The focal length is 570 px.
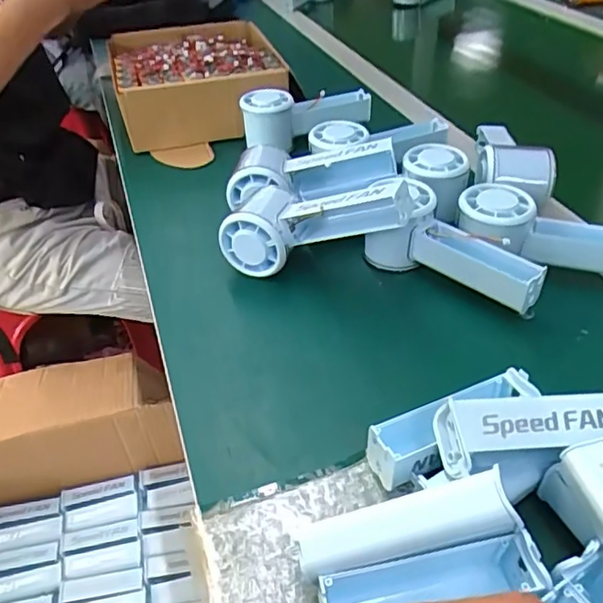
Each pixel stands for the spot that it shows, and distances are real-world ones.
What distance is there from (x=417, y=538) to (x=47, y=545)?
0.674 meters

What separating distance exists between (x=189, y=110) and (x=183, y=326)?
30.7 cm

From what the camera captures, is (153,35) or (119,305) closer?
(153,35)

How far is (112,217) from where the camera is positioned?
946 millimetres

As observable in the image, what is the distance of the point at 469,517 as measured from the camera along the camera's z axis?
25.6cm

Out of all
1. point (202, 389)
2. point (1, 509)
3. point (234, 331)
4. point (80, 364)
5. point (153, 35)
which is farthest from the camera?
point (80, 364)

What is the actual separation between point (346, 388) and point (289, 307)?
77mm

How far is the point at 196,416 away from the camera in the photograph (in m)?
0.380

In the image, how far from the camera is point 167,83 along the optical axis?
61.8cm

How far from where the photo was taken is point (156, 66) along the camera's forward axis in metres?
0.648

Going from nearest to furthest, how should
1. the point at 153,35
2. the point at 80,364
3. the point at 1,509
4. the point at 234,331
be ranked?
the point at 234,331
the point at 153,35
the point at 1,509
the point at 80,364

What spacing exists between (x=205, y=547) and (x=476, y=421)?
0.156 meters

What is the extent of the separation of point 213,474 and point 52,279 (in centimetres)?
60.4

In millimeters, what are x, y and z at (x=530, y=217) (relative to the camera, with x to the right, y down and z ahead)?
(176, -65, 440)

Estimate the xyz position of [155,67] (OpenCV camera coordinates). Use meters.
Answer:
(-0.165, -0.264, 0.645)

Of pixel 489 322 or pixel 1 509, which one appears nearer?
pixel 489 322

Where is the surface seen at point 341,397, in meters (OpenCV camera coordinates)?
(0.028, 0.067, 0.399)

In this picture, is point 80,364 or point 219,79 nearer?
point 219,79

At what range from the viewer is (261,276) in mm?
472

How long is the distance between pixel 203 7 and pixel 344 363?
0.815 m

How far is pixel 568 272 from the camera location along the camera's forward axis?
17.20 inches

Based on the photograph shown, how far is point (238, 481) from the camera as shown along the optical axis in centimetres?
33.1

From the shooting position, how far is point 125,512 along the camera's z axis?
792 mm
